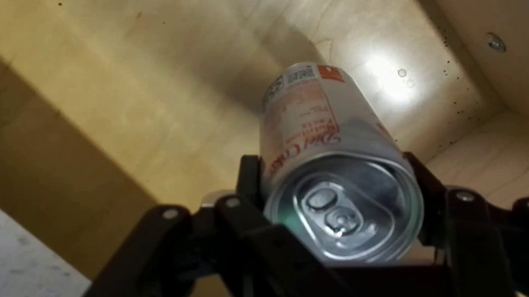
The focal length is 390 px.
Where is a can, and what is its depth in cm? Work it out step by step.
Position in the image: (340, 192)
Endpoints: (262, 163), (407, 161)
Size in the image = √((407 − 262)² + (163 − 161)²) = 145 px
True size ≈ 5.1 cm
Distance = focal length × true size ÷ size in the image = 390 × 5.1 ÷ 145 = 13.7 cm
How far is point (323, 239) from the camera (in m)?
0.142
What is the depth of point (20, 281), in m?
0.124
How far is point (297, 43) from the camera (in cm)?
23.9
